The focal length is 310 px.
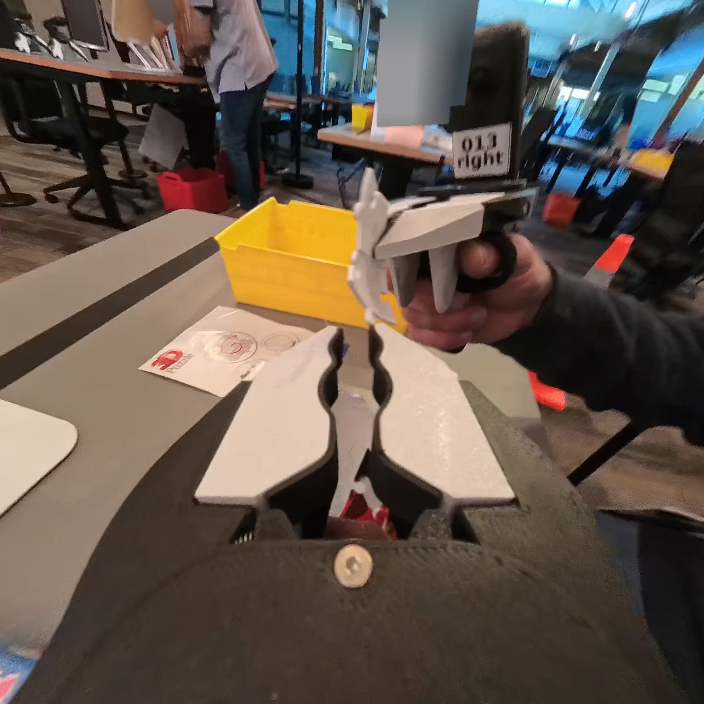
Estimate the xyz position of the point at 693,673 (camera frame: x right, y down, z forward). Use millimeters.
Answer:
(254, 239, 224)

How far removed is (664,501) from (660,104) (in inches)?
252.41

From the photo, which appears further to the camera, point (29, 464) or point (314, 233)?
point (314, 233)

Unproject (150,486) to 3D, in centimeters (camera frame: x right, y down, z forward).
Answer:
(-4.3, 2.9, 6.5)

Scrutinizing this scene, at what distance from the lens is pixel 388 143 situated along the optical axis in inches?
57.82

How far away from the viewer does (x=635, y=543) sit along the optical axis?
311 millimetres

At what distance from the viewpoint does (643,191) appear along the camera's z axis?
3193 mm

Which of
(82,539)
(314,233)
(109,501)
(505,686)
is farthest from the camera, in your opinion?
(314,233)

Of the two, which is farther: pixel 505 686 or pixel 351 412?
pixel 351 412

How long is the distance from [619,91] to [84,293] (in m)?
6.871

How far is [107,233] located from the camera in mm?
2092

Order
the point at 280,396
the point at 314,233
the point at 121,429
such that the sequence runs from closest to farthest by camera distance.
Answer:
the point at 280,396 < the point at 121,429 < the point at 314,233

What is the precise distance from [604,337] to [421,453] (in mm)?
278

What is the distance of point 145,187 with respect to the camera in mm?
2647

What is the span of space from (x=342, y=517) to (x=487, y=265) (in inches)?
6.25

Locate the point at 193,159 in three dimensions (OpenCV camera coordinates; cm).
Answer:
(-141.9, -172.2, 277.6)

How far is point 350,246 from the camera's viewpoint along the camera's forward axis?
0.584 metres

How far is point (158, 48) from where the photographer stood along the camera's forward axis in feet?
6.678

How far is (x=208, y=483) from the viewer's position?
66 millimetres

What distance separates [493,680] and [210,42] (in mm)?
2810

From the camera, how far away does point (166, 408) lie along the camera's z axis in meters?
0.321

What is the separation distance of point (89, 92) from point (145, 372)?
731.1 centimetres

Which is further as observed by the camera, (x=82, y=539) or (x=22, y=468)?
(x=22, y=468)
